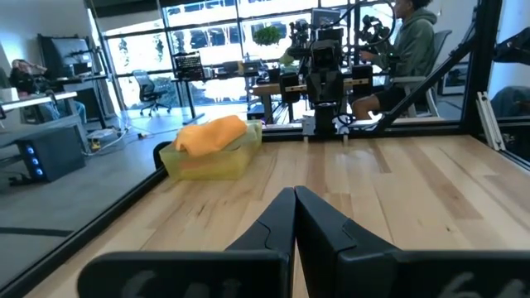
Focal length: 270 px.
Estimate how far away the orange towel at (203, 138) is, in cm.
56.6
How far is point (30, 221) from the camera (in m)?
2.171
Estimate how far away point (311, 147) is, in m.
0.709
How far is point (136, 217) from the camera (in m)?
0.469
